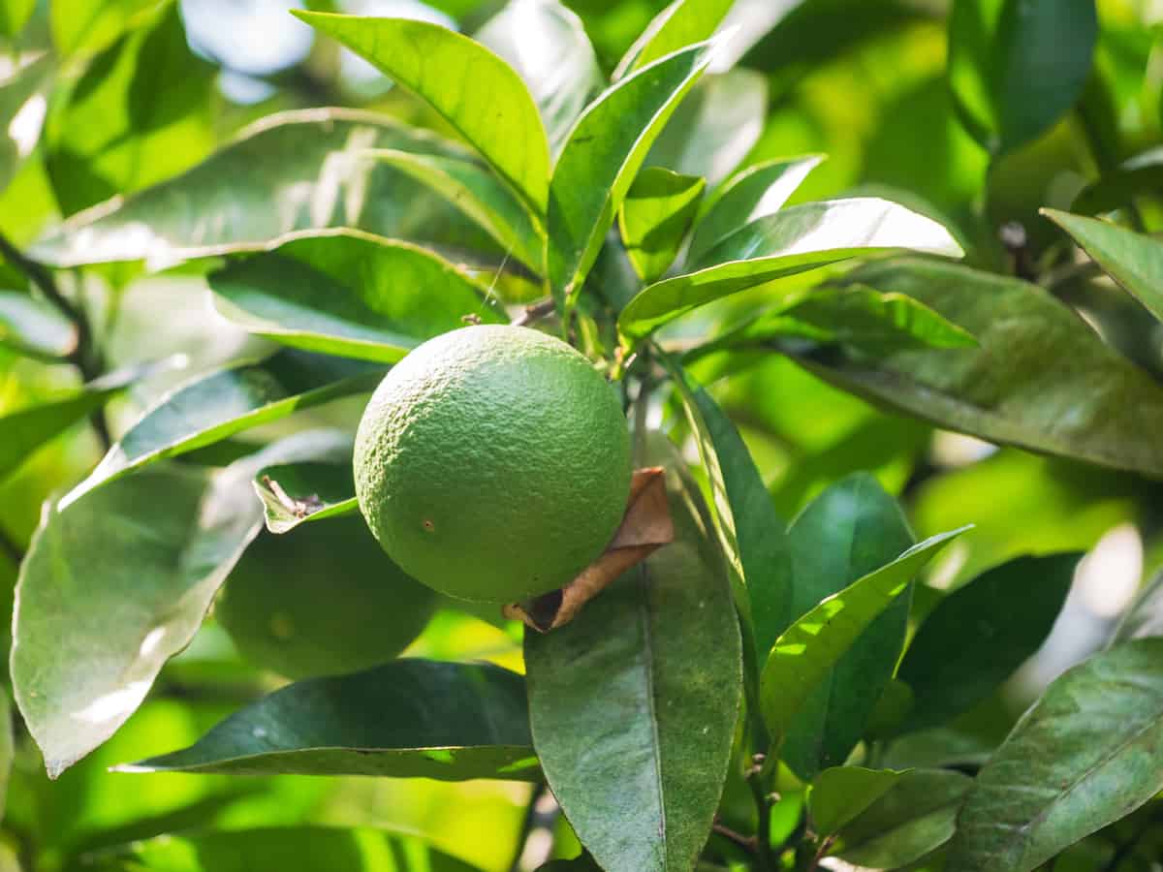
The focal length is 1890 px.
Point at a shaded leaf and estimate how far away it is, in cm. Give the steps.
Location: (374, 728)
Endpoints: (123, 766), (524, 714)
Size in the image = √((524 - 123)² + (766 - 714)²) = 404 px
Physical size ≈ 9.1 cm
Depth = focal length · physical size / size in the image = 1890 · 9.1 / 404 = 42.6 cm
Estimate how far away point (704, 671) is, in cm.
38.4
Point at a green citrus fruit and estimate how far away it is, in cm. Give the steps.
Location: (492, 464)
Endpoints: (436, 587), (550, 336)
Size in the image = √((550 - 436)² + (587 - 336)²) = 276 px
Physical size ≈ 5.5 cm
Depth = focal length · physical size / size in the image = 1890 · 5.5 / 276 = 37.7 cm
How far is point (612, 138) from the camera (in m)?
0.410
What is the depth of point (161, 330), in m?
0.584
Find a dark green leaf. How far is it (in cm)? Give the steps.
Location: (268, 197)
Endpoints: (35, 245), (464, 155)
Size in the image = √((464 - 35)² + (245 - 155)²) = 438 px
Physical size ≈ 11.8 cm
Depth = focal length · physical size / size in the image = 1890 · 11.8 / 438 = 50.9 cm
